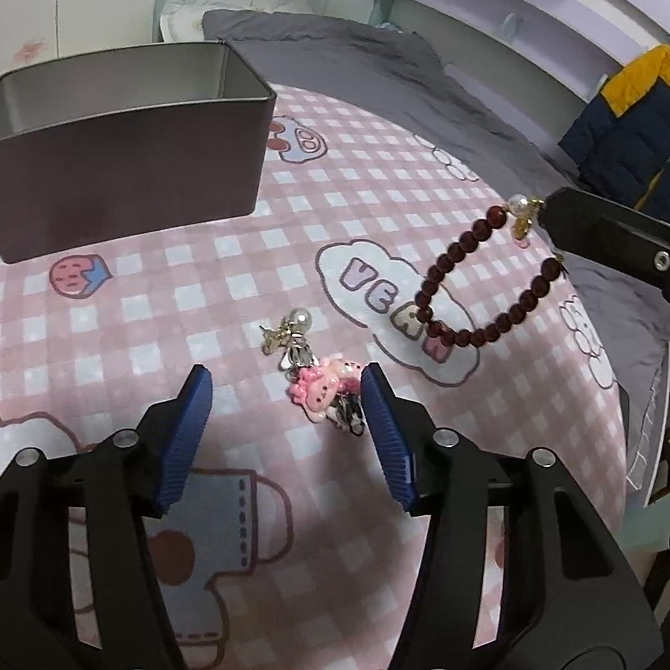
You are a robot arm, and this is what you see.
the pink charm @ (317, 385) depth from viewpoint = 129 millimetres
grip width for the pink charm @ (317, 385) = 16 millimetres
